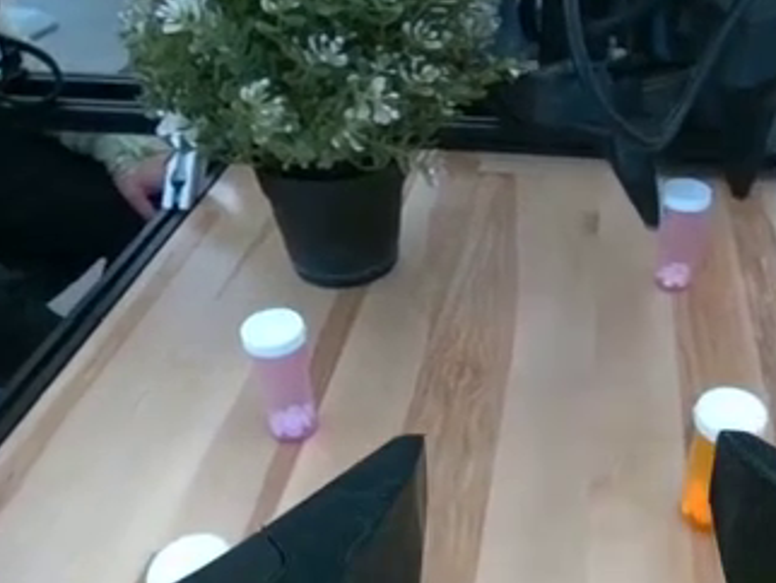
To crop this photo so the orange bottle at [726, 410] is cut out but the white cap at [273, 331] stays in, which side should be trimmed: left or right?
(1) left
(2) right
(2)
Suppose the white cap at [273, 331] leans over sideways onto the orange bottle at [726, 410]. Which side of the white cap at [273, 331] should be propped, right or left, camera's view?
(1) left
(2) right
(2)
